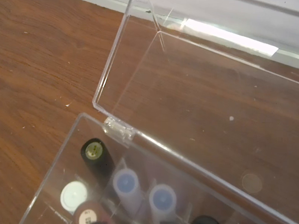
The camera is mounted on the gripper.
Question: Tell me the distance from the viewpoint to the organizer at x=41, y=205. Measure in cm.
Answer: 24.9 cm.

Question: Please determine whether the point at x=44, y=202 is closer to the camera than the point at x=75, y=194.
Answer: Nope.

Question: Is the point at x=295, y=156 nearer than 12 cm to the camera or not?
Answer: Nope.

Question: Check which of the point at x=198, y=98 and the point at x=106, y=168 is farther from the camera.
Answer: The point at x=198, y=98.

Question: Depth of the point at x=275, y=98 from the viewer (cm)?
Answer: 30.6 cm.

